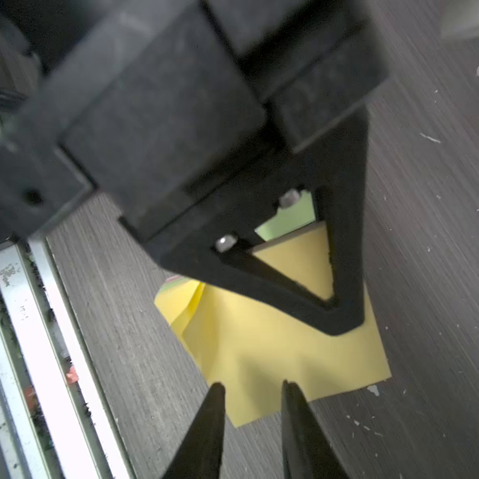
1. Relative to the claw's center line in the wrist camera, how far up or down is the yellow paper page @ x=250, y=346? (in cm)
Target offset 0.2 cm up.
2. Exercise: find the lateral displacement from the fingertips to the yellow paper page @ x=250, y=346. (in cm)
That's 0.4 cm to the left.
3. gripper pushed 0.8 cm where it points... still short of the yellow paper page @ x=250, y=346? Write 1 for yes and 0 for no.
1
